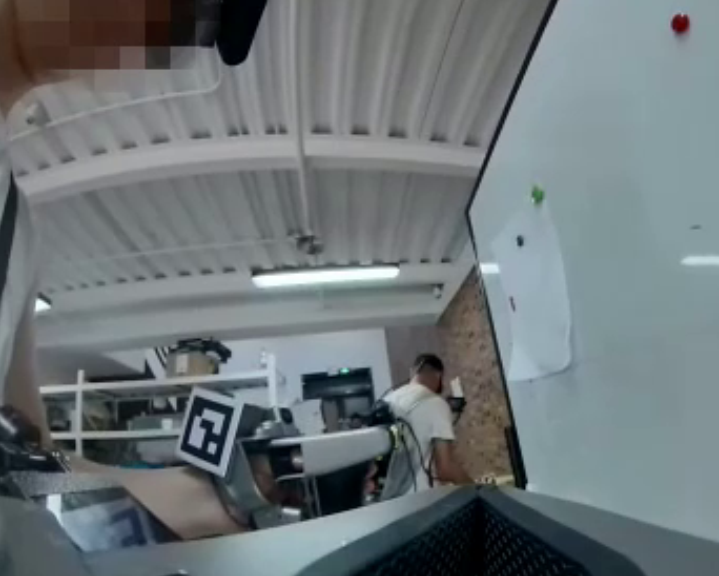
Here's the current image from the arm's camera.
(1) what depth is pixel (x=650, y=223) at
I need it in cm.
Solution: The distance from the camera to pixel (x=650, y=223) is 24.4 centimeters.
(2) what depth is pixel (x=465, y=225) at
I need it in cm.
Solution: The distance from the camera to pixel (x=465, y=225) is 322.8 centimeters.
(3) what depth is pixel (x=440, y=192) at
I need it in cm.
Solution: The distance from the camera to pixel (x=440, y=192) is 279.9 centimeters.
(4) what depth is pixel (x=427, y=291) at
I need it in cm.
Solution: The distance from the camera to pixel (x=427, y=291) is 427.1 centimeters.
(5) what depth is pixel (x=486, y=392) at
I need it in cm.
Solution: The distance from the camera to pixel (x=486, y=392) is 283.1 centimeters.
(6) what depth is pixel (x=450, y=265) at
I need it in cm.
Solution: The distance from the camera to pixel (x=450, y=265) is 388.1 centimeters.
